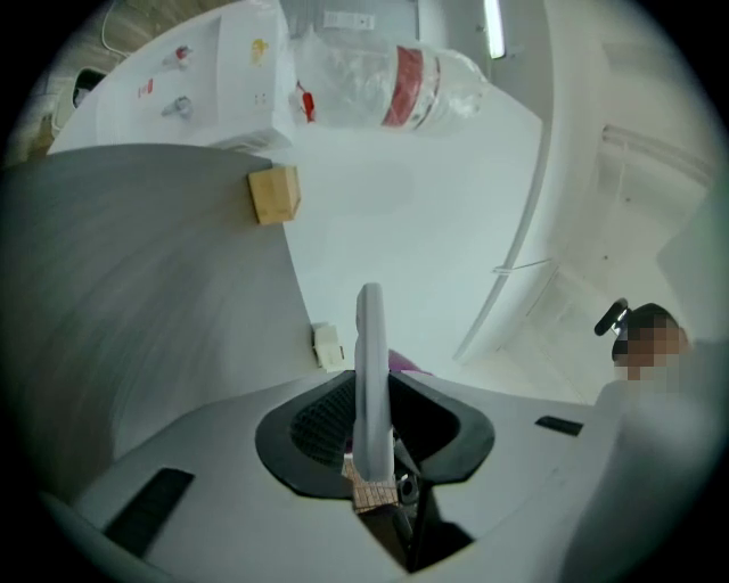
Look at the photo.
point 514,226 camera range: 85.5cm
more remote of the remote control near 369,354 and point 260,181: point 260,181
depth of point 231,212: 22.5cm
